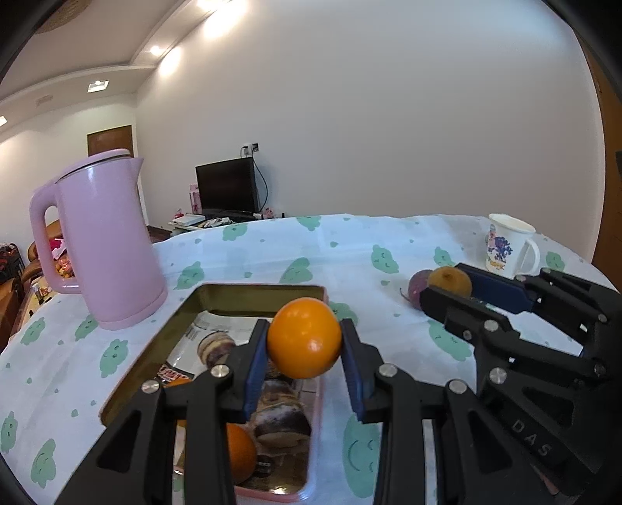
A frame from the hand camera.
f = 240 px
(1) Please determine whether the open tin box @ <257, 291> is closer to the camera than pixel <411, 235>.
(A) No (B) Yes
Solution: B
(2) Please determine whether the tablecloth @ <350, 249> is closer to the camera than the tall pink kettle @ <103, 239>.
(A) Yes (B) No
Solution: B
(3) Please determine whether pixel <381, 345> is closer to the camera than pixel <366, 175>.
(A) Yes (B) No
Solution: A
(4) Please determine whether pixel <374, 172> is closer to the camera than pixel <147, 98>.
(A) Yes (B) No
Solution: A
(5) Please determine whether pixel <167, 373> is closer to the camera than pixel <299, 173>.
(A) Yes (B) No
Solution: A
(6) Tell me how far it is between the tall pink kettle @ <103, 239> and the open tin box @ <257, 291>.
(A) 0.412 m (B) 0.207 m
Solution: B
